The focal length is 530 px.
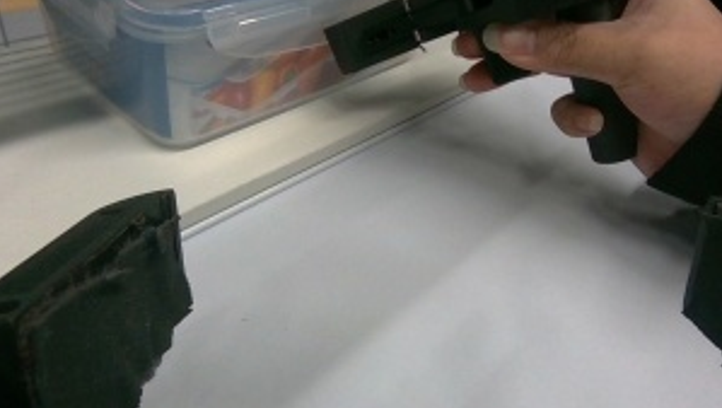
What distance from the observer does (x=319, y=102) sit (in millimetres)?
289

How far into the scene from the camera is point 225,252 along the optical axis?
22.0 centimetres

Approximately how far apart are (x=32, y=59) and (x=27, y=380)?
27.2 centimetres

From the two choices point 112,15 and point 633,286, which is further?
point 633,286

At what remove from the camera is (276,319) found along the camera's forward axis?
0.200m

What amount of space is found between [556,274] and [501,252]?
2.7cm

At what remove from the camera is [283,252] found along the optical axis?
0.225 meters

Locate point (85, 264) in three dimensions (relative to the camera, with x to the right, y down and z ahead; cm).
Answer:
(-3.4, 0.8, 6.7)

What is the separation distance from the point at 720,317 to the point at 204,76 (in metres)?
0.201

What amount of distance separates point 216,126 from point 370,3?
0.098 metres

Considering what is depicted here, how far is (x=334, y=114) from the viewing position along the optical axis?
284mm

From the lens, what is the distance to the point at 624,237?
0.872 feet

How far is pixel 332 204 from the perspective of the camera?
25.1cm

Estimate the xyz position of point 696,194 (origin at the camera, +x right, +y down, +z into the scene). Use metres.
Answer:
(0.151, -0.004, 0.228)

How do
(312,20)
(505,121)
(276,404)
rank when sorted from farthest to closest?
(505,121)
(312,20)
(276,404)

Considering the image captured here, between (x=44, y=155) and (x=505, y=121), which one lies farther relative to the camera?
(x=505, y=121)

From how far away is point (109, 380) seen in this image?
7.1cm

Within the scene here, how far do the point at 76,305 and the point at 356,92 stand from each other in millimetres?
253

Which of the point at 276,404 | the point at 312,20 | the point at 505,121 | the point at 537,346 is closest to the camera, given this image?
the point at 276,404

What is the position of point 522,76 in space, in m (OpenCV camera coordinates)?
(0.079, -0.062, 0.250)

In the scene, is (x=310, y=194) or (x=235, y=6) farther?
(x=310, y=194)

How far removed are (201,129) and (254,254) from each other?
0.215 ft

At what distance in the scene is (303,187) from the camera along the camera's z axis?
25.7cm
